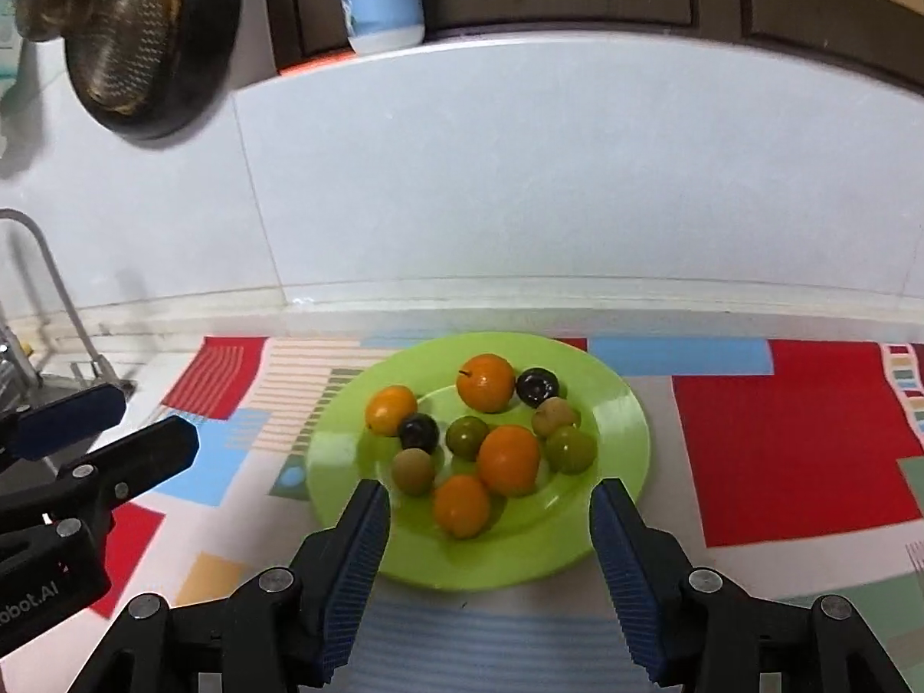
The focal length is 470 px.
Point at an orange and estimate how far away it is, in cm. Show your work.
Location: (460, 504)
Edge pixels: (462, 474), (462, 539)
Apparent size = 539 - 474 = 65 px
Actual size ≈ 3.5 cm
Depth = focal length * actual size / apparent size = 470 * 3.5 / 65 = 25.3 cm
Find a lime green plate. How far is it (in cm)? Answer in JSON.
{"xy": [338, 487], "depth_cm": 27.1}
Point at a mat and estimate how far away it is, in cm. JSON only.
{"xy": [805, 449], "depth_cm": 27.2}
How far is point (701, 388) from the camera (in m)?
0.33
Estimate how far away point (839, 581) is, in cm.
19.3
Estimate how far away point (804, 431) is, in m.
0.28
